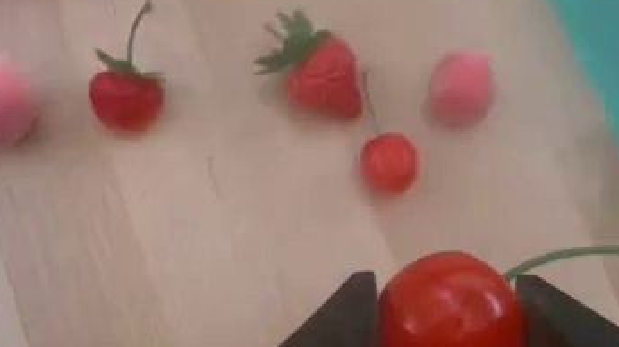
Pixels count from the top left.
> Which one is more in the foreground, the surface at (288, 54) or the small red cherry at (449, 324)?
The small red cherry at (449, 324).
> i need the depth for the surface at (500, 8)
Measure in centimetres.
Roughly 29.0 centimetres.
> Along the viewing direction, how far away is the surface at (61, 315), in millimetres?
Roughly 237 millimetres.
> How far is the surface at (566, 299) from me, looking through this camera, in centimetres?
Roughly 8.4 centimetres.
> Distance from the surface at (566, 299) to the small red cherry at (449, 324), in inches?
Roughly 0.7 inches.
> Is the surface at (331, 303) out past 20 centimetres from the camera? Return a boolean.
False
